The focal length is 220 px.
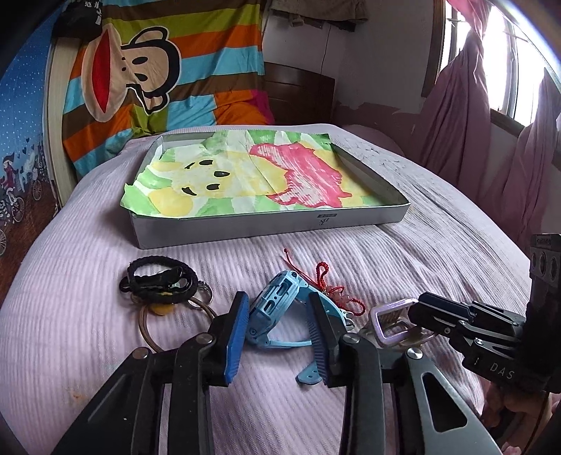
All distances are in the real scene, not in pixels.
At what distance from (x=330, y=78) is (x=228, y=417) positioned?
6.578 feet

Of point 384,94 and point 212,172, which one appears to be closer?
point 212,172

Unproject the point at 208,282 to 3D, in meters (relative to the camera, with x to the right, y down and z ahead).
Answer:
(-0.052, 0.029, 0.155)

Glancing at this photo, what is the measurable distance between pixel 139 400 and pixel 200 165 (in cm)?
31.2

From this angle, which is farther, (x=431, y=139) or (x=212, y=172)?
(x=431, y=139)

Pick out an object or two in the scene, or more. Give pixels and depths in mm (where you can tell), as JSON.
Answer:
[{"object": "light blue watch", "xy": [276, 312], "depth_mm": 122}, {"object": "red knotted cord charm", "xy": [337, 294]}, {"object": "shallow grey box", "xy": [266, 228], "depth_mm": 197}, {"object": "black clip", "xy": [157, 282], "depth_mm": 117}, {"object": "bed", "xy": [87, 315]}]

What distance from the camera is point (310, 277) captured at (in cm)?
18.1

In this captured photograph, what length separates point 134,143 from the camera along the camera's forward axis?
31.53 inches

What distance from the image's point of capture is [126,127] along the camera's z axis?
2.614 ft

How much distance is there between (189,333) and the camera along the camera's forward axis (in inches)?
4.72

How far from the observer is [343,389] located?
0.380ft

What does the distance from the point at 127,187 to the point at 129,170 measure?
114 mm

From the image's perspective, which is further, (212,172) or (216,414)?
(212,172)

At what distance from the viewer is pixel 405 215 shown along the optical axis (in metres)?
0.303

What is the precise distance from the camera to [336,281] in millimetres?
184

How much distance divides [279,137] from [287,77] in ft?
4.569

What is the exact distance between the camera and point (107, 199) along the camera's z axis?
178 millimetres

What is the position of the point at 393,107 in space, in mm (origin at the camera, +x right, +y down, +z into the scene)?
(737, -868, 1017)
